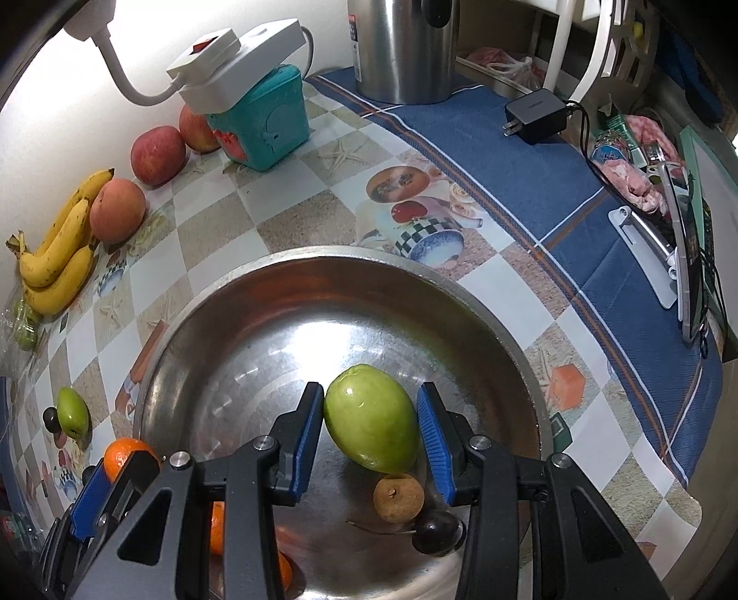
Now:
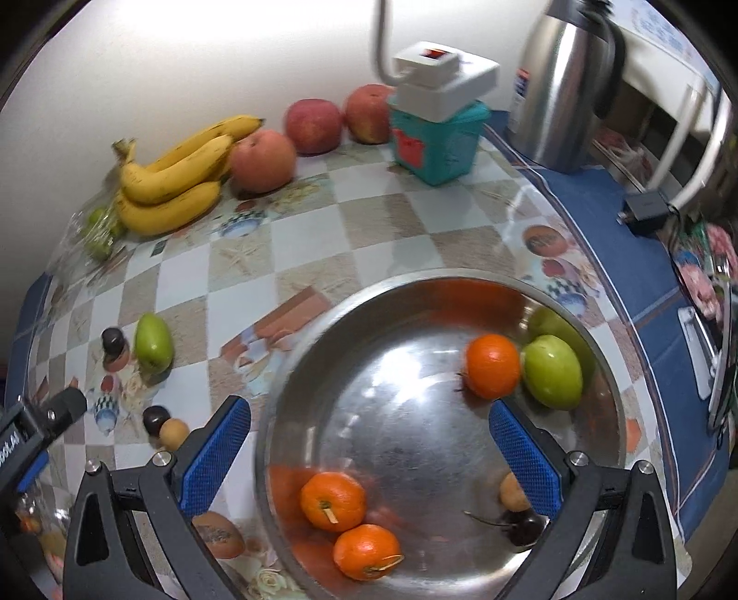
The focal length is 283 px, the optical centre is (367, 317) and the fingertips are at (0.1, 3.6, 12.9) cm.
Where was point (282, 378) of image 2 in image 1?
[139, 419]
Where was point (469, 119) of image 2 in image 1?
[268, 91]
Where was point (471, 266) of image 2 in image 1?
[299, 244]
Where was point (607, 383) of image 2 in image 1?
[496, 340]
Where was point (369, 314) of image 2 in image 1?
[199, 333]
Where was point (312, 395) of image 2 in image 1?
[173, 427]
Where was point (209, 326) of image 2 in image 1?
[104, 383]
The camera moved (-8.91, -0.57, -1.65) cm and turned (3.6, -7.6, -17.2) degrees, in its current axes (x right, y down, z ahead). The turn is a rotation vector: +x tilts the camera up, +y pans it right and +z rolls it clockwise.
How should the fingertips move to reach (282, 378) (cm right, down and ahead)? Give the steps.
Same point in image 1: (139, 419)
Lens distortion: too large to triangulate
Depth: about 15.5 cm
Right of the camera: about -4.9 cm
Down from the camera: about 3.5 cm
Offset = (right, down, depth) - fingertips = (-4.9, 3.5, 15.5) - (0.1, 3.6, 12.9) = (-5.0, -0.1, 2.6) cm
Between the fingers? no
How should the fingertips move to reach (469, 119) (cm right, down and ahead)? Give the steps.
Same point in image 1: (268, 91)
Lens distortion: too large to triangulate
Depth: about 19.4 cm
Right of the camera: about 9.0 cm
Down from the camera: about -17.6 cm
Offset = (right, down, depth) - fingertips = (9.0, -17.6, 19.4) - (0.1, 3.6, 12.9) = (8.9, -21.2, 6.5) cm
Between the fingers? no
